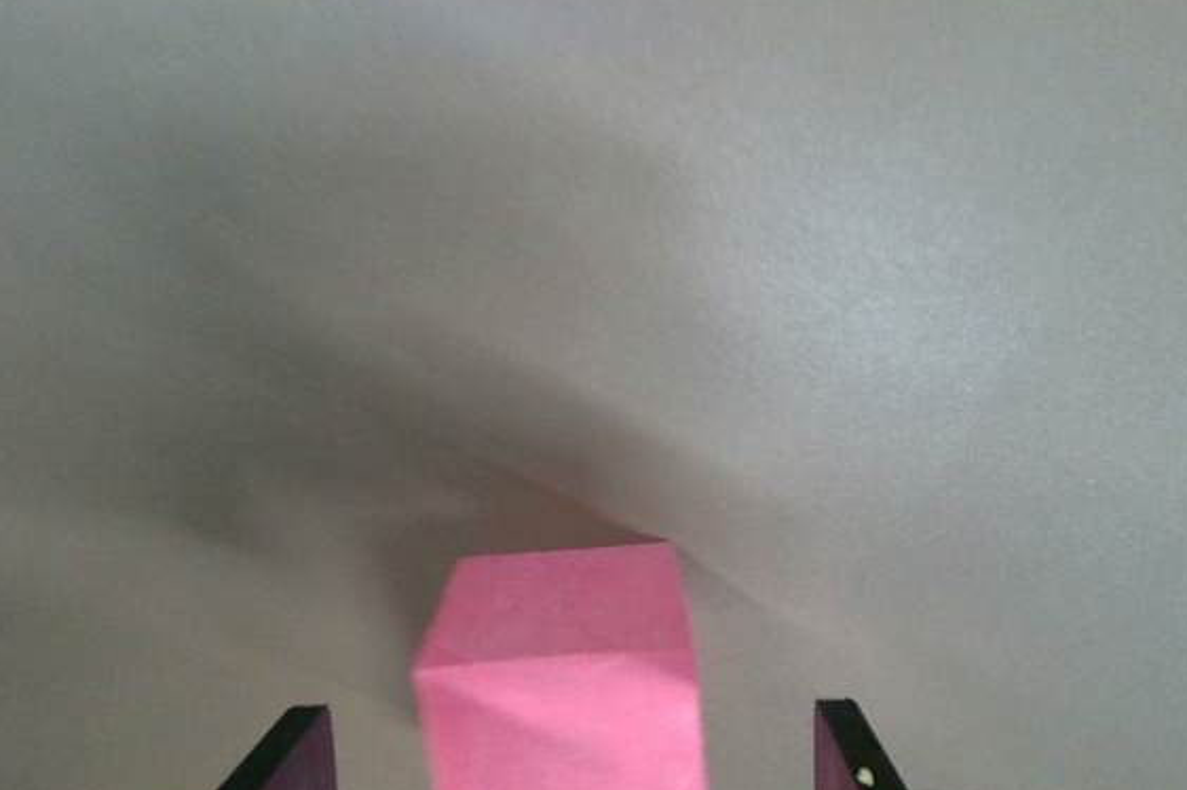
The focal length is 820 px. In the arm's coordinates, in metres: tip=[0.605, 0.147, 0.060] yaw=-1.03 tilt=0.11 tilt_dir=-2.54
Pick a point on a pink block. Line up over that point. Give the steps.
Pink block: at (556, 681)
Spot straight below the gripper: (578, 686)
Error right in the image ≈ -0.005 m
Error up in the image ≈ 0.002 m
Image right, in the arm's axes = (cos(yaw), sin(yaw)) = (cos(-1.03), sin(-1.03)) = (0.515, -0.857)
Image up, in the arm's axes = (-sin(yaw), cos(yaw)) = (0.857, 0.515)
Move = error right * image right + error up * image up = -0.005 * (0.515, -0.857) + 0.002 * (0.857, 0.515) = (-0.001, 0.005) m
New position = tip + move = (0.605, 0.147) + (-0.001, 0.005) = (0.604, 0.152) m
Length of the move = sqrt((-0.001)^2 + 0.005^2) = 0.005 m
Lined up to begin with (within 0.02 m)? 0.005 < 0.02, so yes
